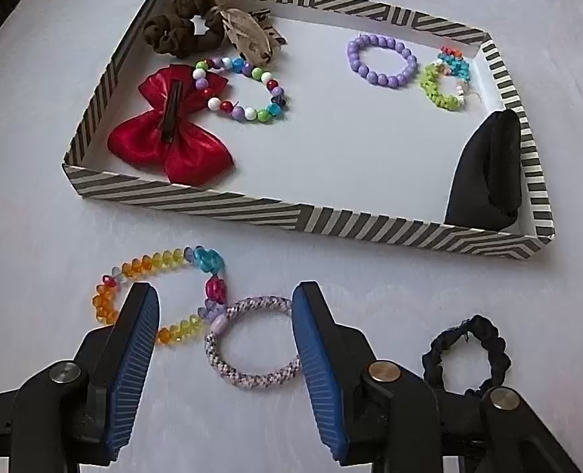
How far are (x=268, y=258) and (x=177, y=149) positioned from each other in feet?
0.303

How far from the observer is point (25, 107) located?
0.892 ft

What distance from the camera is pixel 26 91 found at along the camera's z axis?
0.913 ft

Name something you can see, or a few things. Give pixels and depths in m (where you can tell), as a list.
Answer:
- brown scrunchie (186, 29): 0.286 m
- multicolour bead bracelet (244, 89)
- purple bead bracelet (382, 60)
- striped shallow tray (294, 217): 0.243 m
- pink braided hair tie (254, 352)
- black scrunchie (469, 355): 0.244 m

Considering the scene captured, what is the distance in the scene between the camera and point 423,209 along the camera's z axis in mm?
285

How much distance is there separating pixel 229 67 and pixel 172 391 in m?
0.244

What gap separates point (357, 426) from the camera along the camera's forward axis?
0.074 m

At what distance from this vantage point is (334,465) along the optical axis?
20.7 cm

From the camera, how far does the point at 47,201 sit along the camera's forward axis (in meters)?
0.243

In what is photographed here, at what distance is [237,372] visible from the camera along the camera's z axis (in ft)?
0.713

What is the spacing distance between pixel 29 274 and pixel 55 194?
0.060 m

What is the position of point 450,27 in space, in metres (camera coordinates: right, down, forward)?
(0.162, -0.195, 0.345)

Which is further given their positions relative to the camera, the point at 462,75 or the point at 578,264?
the point at 462,75

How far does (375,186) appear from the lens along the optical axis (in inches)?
11.27

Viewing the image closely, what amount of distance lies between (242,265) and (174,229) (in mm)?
49

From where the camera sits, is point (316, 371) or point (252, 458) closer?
point (316, 371)

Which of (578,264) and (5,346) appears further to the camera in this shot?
(578,264)

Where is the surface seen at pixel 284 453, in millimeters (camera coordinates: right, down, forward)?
(0, 120, 206)
